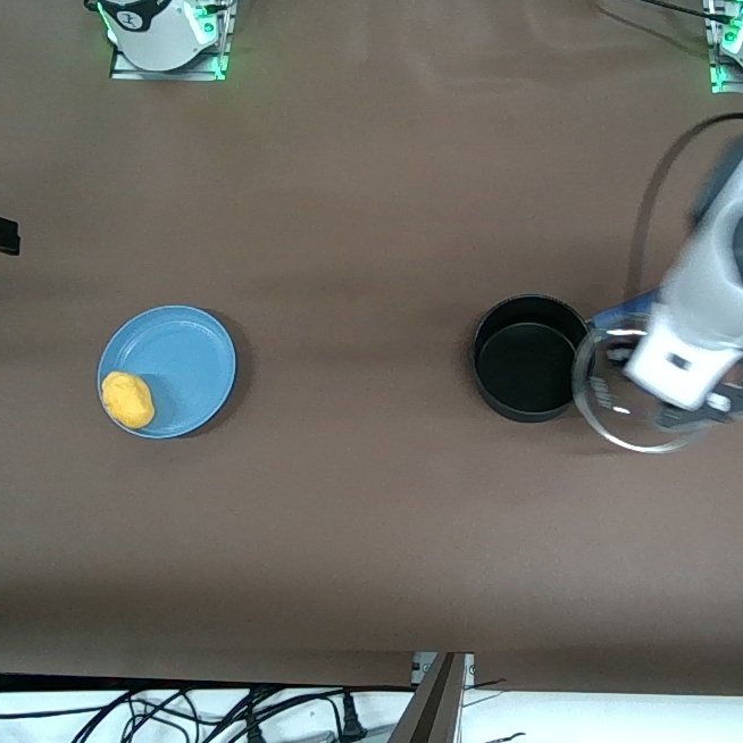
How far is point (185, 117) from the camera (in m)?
1.23
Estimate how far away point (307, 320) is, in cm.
111.6
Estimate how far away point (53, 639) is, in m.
0.97
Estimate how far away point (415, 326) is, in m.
1.12
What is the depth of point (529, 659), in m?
0.97
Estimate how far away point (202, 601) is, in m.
0.99
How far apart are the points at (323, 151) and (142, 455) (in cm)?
54.5
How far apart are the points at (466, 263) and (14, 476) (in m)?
0.72
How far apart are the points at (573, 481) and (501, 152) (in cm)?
53.7
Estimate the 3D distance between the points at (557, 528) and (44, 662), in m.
0.69
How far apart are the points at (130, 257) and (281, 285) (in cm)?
24.3
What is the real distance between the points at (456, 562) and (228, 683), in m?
0.33
